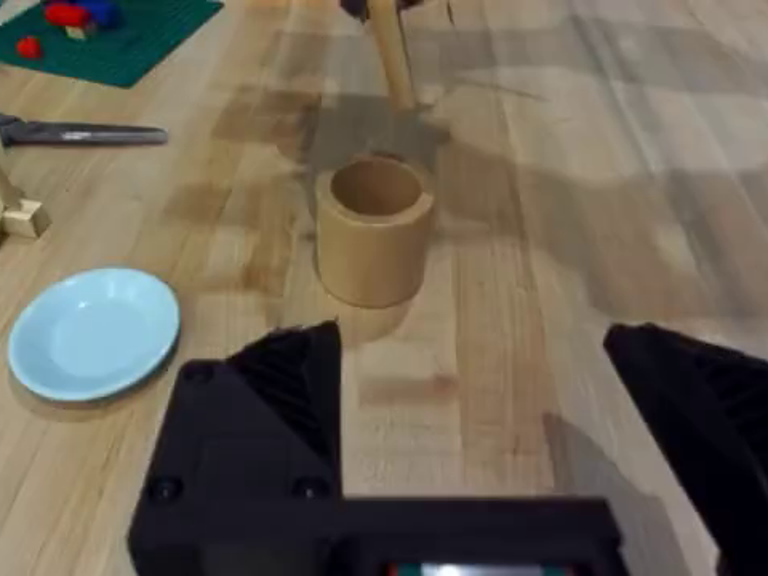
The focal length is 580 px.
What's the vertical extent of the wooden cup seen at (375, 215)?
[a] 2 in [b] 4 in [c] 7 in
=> a
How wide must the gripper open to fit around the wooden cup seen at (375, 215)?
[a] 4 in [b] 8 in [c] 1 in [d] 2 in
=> d
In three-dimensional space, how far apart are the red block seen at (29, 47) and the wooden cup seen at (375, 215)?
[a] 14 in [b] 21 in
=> a
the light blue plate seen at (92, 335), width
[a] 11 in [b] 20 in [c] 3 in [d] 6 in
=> c
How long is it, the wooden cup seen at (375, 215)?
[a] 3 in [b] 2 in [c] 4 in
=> a
